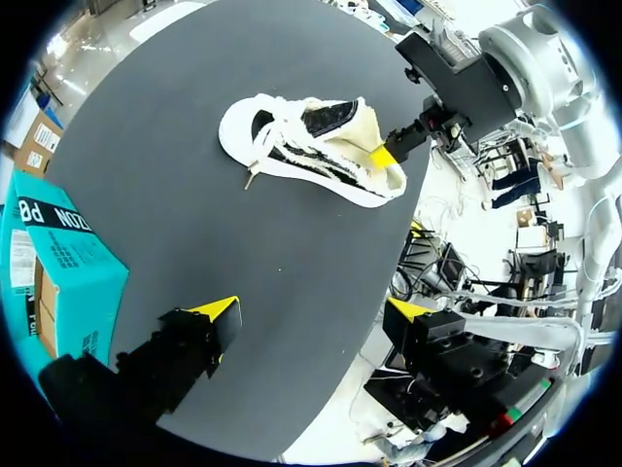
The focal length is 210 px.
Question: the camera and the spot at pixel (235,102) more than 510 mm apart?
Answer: No.

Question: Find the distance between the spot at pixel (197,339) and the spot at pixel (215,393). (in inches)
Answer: 10.3

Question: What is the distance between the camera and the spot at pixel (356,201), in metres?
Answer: 0.288

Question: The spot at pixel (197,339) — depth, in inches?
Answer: 2.5

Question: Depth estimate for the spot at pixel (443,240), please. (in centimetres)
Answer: 98.1

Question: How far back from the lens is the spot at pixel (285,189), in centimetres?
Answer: 26.2

